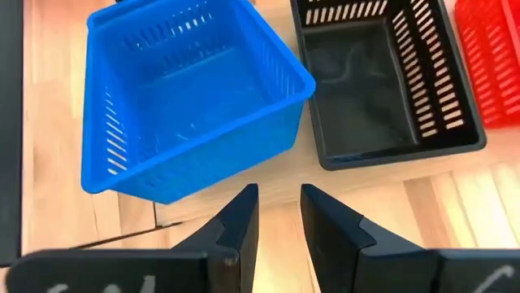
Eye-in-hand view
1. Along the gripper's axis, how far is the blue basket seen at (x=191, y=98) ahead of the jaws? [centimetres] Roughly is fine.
16
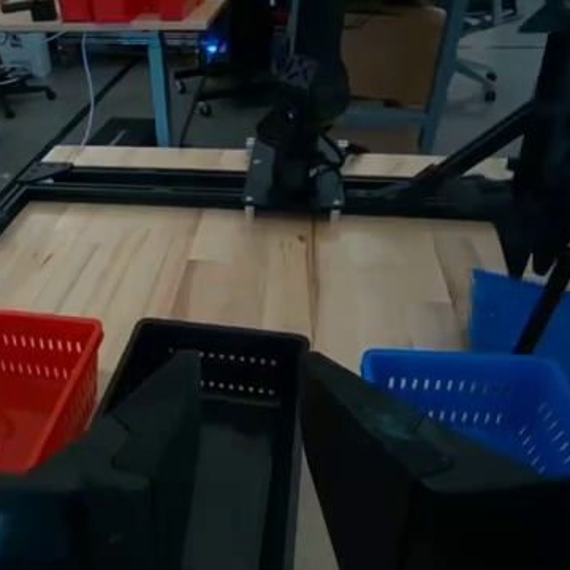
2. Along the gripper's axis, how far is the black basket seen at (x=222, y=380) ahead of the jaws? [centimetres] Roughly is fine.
22
